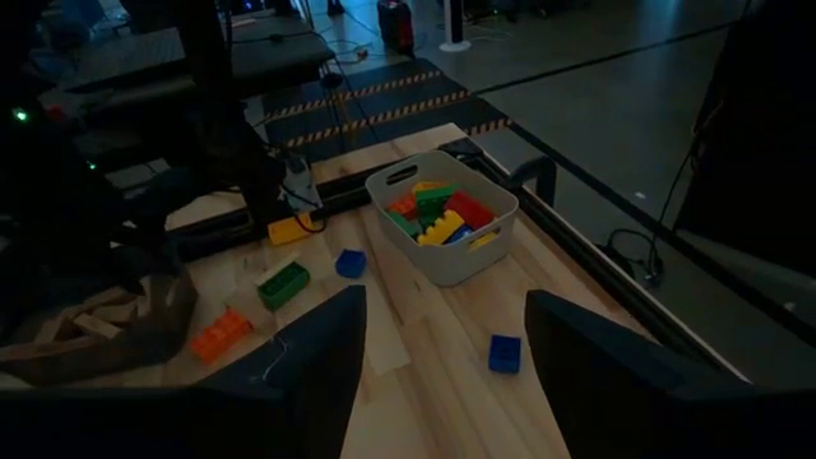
- wrist-cam vertical offset from the gripper's centerline to the small blue block at (505,344): Down 20.8 cm
- the small blue block at (505,344) horizontal offset from tool tip: Right 8.8 cm
- the small blue block at (505,344) camera distance: 43.6 cm
